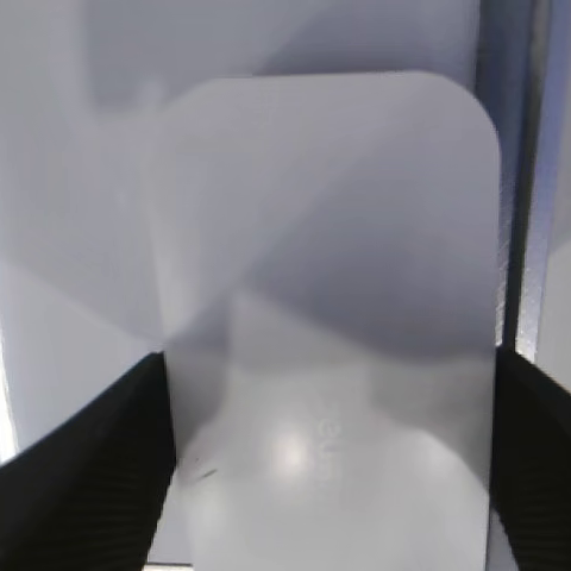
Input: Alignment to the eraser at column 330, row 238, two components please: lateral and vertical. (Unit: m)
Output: 0.001 metres right, 0.035 metres up
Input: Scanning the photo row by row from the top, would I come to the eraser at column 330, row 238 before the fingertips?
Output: yes
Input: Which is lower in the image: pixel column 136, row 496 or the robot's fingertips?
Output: pixel column 136, row 496
